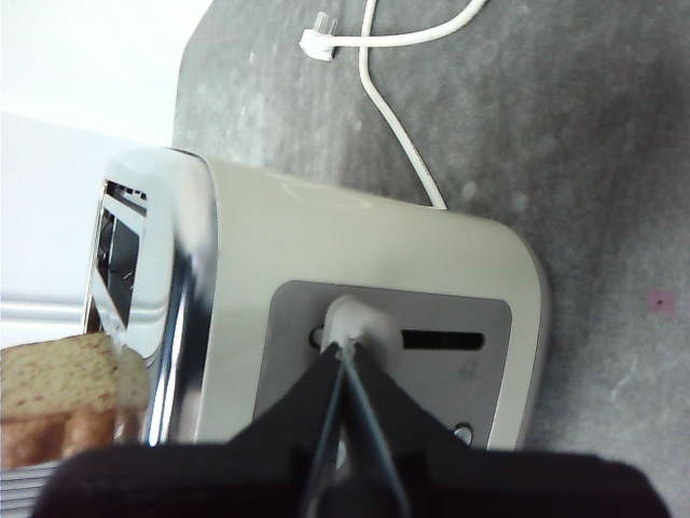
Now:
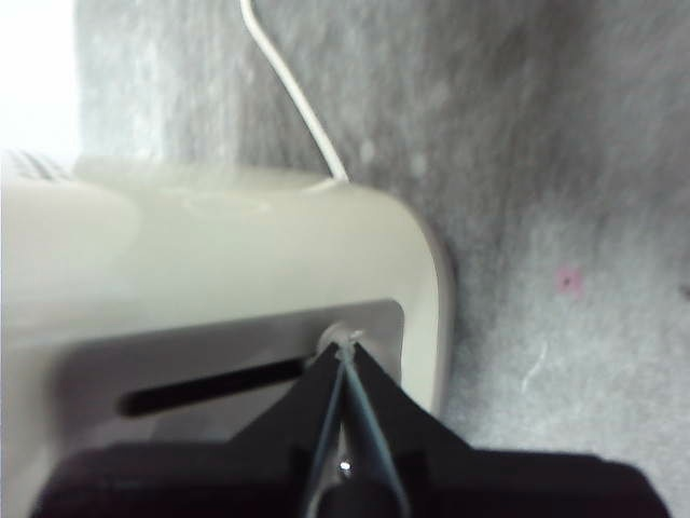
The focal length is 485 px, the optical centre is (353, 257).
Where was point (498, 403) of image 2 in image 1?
[586, 412]
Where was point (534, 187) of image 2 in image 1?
[632, 222]
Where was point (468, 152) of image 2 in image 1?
[570, 193]
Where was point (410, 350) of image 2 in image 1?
[516, 349]
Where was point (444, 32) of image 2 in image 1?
[554, 96]
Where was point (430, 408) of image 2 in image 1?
[526, 407]
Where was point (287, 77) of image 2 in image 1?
[396, 127]
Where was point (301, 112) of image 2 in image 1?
[407, 157]
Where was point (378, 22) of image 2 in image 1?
[491, 86]
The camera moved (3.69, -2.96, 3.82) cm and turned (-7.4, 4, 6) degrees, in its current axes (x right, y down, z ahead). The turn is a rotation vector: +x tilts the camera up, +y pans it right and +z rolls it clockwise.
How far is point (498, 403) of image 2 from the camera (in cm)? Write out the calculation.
Same point in image 1: (586, 412)
Lens distortion: small
Corrected for the turn = (586, 412) rotated by (7.4, -4, -6) degrees = (550, 320)
Shift in y = 320 - 403 = -83 px
Pixels from centre = 320 - 257 = 63 px
Depth = (focal length * move down - pixels from centre * move ahead) / shift = (485 * (-2.96) - 63 * 3.82) / (-83) = (-1435.6 - 240.66) / (-83) = -1676.26 / (-83) = 20.2 cm
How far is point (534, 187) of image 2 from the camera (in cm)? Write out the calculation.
Same point in image 1: (632, 222)
Lens distortion: small
Corrected for the turn = (632, 222) rotated by (7.4, -4, -6) degrees = (586, 134)
Shift in y = 134 - 187 = -53 px
Pixels from centre = 134 - 257 = -123 px
Depth = (focal length * move down - pixels from centre * move ahead) / shift = (485 * (-2.96) - (-123) * 3.82) / (-53) = (-1435.6 - (-469.86)) / (-53) = -965.74 / (-53) = 18.2 cm
